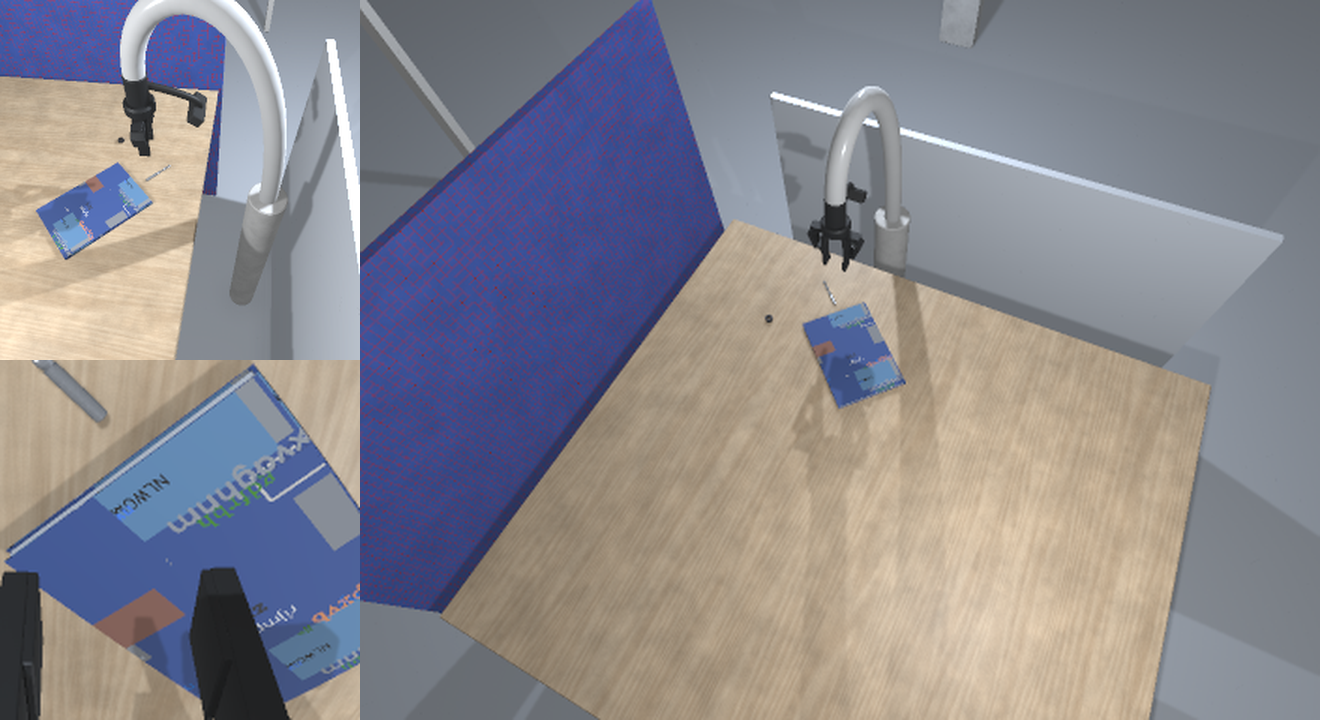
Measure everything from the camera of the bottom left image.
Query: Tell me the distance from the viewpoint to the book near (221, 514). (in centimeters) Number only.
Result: 27.8
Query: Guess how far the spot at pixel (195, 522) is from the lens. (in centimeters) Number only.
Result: 27.9
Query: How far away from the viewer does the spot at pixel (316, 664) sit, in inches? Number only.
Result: 14.7
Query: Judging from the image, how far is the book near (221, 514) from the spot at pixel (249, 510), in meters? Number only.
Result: 0.014
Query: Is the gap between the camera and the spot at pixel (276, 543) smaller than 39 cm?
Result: Yes
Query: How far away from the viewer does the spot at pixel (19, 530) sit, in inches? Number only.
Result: 11.1
